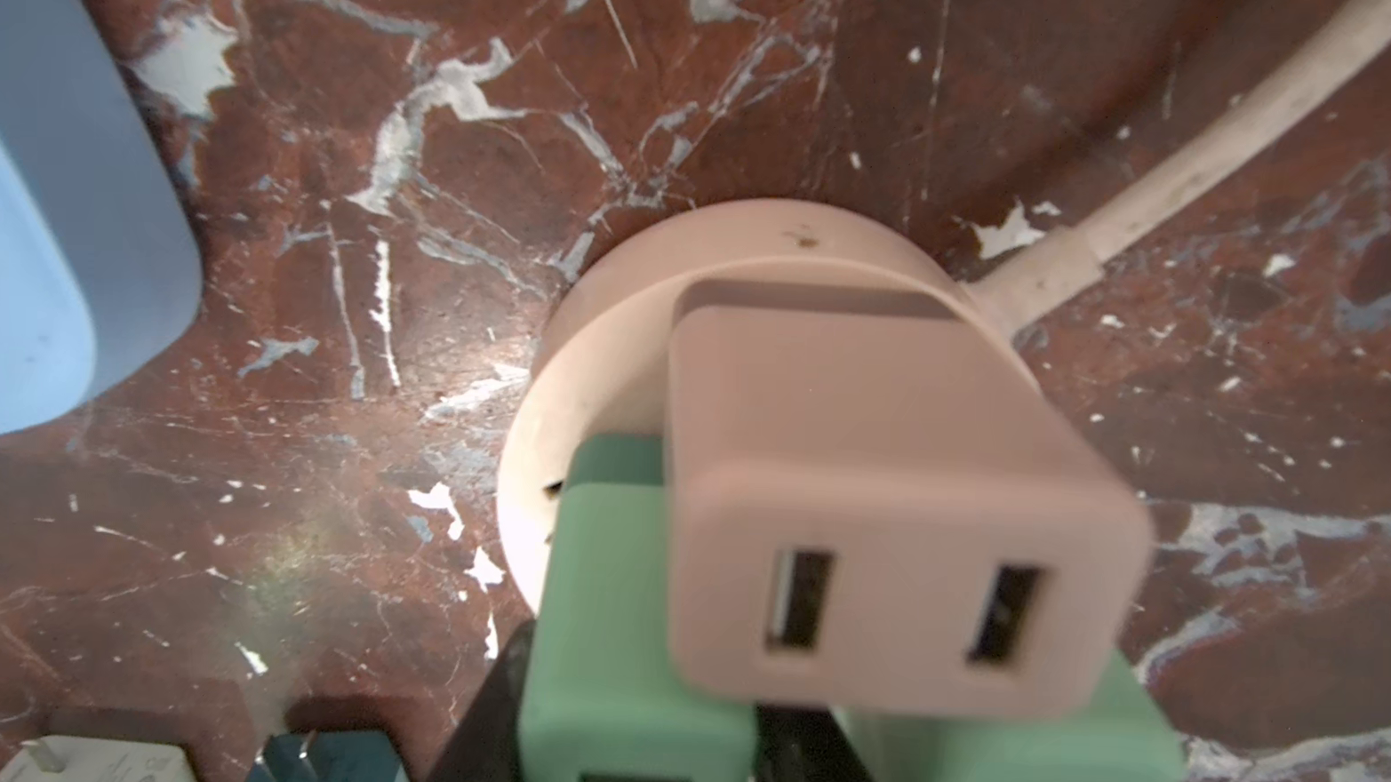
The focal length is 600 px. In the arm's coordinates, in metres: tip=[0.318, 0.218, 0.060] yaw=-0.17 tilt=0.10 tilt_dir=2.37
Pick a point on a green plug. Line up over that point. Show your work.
Green plug: at (636, 750)
Spot straight below the gripper: (652, 446)
Gap right in the image ≈ 0.002 m
Gap up in the image ≈ 0.019 m (measured parallel to the ground, though from here the point appears below the landing spot)
Image right, in the arm's axes = (cos(yaw), sin(yaw)) = (cos(-0.17), sin(-0.17)) = (0.986, -0.169)
Image up, in the arm's axes = (-sin(yaw), cos(yaw)) = (0.169, 0.986)
Move = gap right × image right + gap up × image up = 0.002 × (0.986, -0.169) + 0.019 × (0.169, 0.986) = (0.005, 0.018) m
Goal = tip + move = (0.318, 0.218) + (0.005, 0.018) = (0.323, 0.236) m
Distance to move = √(0.005² + 0.018²) = 0.019 m
Lined up to begin with (within 0.02 m)? 0.019 < 0.02, so yes
